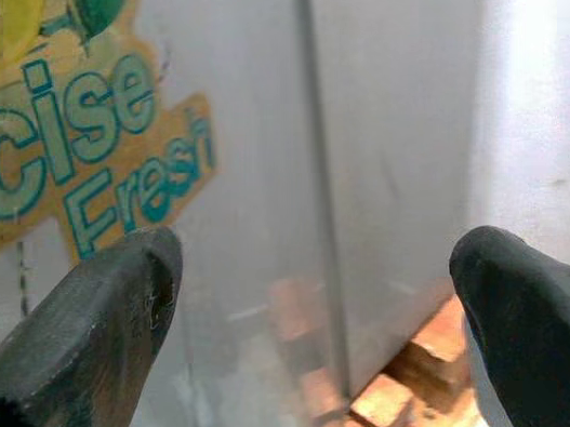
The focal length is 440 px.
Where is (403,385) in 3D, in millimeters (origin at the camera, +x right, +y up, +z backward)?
(223, -323, -807)

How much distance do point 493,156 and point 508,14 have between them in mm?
232

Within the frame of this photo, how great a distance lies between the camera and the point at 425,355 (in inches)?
31.12

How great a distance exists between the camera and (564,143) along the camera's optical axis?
2.241ft

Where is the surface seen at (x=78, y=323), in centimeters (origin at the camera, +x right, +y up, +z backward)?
(-3.0, -1.6, -6.1)

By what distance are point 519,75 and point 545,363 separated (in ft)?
2.419

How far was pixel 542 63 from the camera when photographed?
654 mm

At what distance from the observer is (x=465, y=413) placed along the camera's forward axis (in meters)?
0.863

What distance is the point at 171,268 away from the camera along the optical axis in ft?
0.298

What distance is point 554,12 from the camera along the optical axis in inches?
24.15

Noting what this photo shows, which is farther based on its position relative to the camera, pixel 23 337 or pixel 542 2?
pixel 542 2

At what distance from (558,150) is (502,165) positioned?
0.305 feet

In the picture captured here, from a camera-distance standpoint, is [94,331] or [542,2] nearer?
[94,331]

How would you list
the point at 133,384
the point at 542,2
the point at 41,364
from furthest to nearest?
the point at 542,2
the point at 133,384
the point at 41,364

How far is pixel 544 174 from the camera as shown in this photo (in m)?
0.724

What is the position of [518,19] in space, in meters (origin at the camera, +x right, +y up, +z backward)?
(0.350, 0.290, -0.652)

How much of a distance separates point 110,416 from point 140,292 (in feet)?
0.069

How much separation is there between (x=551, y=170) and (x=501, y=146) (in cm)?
8.7

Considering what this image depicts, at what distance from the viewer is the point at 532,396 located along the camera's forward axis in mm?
75

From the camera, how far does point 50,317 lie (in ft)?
0.204

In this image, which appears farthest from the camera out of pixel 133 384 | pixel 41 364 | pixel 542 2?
pixel 542 2

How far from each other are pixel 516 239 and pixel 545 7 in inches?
27.02
